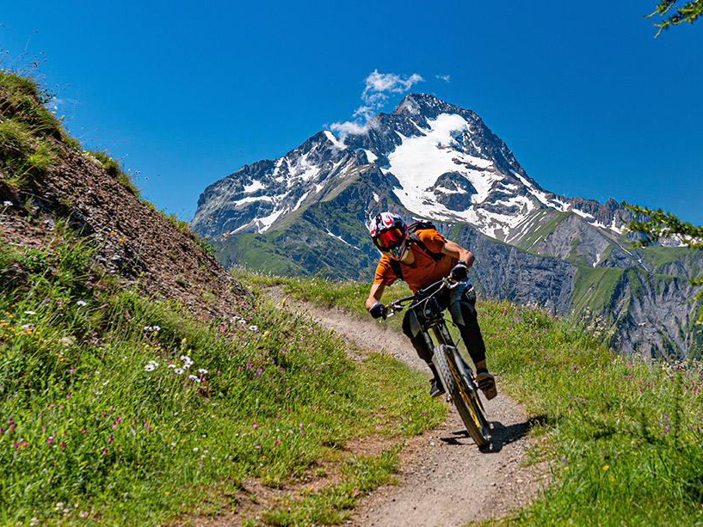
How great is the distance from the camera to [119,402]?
4674 millimetres

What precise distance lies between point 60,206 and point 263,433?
562 centimetres

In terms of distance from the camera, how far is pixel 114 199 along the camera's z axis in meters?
9.66

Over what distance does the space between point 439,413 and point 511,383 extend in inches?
86.9

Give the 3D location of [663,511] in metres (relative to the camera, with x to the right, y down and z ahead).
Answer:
(2.29, 1.83, 3.37)

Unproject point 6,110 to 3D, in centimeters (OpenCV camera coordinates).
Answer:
(-716, -317, 864)

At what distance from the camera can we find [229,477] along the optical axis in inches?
179

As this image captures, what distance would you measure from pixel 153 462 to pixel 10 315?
7.80ft

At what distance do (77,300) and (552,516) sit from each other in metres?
6.23

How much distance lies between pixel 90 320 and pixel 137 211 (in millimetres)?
5128

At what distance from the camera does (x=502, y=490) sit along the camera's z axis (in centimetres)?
478

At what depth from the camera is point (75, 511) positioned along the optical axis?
3326 millimetres

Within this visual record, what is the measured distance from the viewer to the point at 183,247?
11.1m

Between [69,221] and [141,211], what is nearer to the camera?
[69,221]

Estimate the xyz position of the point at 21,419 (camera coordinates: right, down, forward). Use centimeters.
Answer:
(-301, 142, 381)

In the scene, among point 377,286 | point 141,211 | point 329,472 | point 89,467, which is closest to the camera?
point 89,467

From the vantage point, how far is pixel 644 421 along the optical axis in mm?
4688

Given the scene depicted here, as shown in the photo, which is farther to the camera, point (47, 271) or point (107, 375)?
point (47, 271)

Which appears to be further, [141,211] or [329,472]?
[141,211]

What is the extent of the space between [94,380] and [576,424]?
5.73 metres

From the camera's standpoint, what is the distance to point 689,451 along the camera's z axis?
153 inches

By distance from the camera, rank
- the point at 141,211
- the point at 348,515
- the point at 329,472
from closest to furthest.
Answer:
the point at 348,515 < the point at 329,472 < the point at 141,211

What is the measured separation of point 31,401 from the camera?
13.4ft
